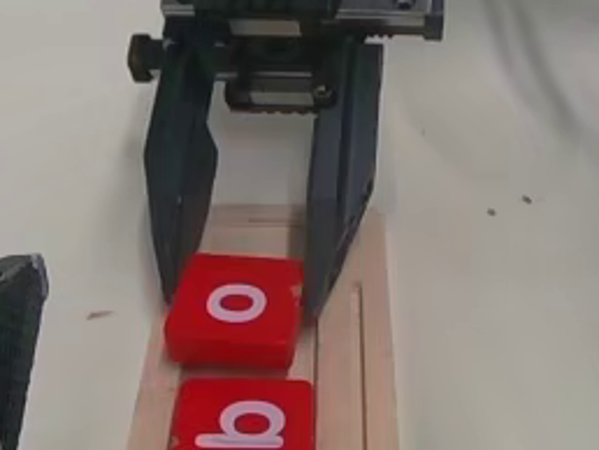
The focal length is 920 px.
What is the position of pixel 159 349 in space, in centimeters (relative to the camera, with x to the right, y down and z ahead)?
(-3.5, 3.1, 23.0)

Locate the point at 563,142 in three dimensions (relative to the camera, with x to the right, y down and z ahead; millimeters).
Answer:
(86, -27, 300)

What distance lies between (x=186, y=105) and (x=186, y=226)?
0.033 metres

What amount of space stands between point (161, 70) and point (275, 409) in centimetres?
10.5

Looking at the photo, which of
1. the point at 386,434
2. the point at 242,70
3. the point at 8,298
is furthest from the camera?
the point at 242,70

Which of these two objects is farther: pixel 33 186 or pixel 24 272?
pixel 33 186

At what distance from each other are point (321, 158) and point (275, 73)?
3.1 cm

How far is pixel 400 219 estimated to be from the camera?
0.273 m

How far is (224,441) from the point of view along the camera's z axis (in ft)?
0.642

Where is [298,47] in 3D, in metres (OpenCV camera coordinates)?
(0.000, -0.049, 0.251)

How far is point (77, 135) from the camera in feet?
1.011

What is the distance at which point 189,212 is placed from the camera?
247mm

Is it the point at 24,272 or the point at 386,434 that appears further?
the point at 386,434

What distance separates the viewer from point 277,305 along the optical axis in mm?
223

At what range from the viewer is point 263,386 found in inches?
8.17

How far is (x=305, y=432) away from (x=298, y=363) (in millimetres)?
28

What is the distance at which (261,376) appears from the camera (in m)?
0.216

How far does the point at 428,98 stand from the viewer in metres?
0.322

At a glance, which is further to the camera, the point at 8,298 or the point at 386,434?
the point at 386,434

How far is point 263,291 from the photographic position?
0.227m

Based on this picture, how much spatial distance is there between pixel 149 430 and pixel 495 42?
211mm

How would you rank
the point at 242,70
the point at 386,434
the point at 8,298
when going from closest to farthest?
the point at 8,298 → the point at 386,434 → the point at 242,70

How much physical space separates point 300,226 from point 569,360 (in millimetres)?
82
